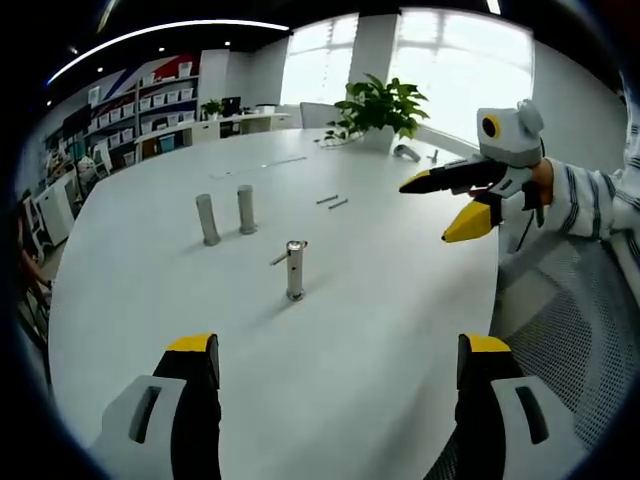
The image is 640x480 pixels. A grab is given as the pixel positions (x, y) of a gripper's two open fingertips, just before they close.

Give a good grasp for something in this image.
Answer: [[278, 260], [312, 283]]

